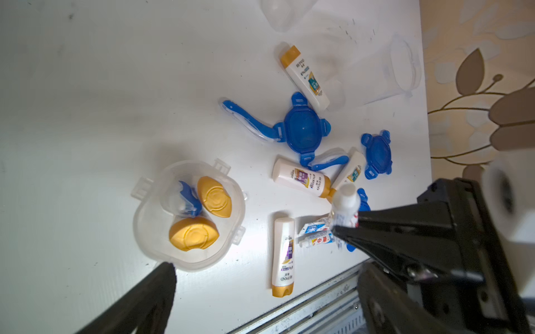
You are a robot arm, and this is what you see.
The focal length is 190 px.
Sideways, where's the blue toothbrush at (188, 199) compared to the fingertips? 7.2 cm left
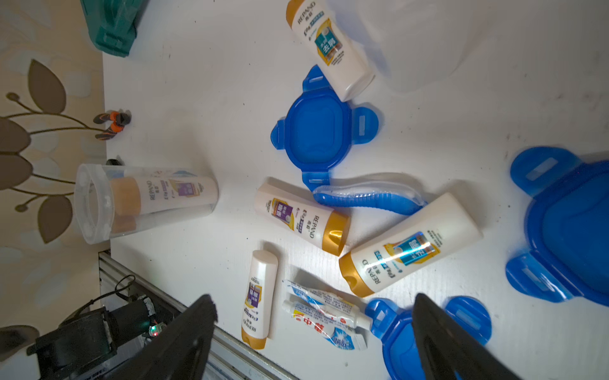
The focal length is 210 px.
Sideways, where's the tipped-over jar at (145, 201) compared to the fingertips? 19.5 cm left
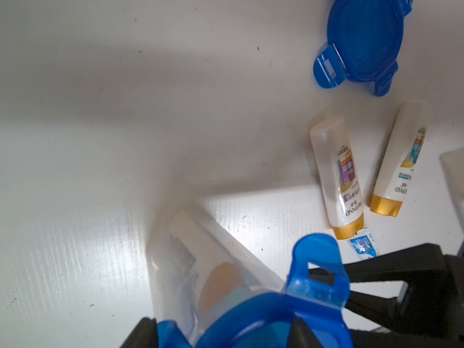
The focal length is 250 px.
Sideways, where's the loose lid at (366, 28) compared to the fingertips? 13.4 cm right
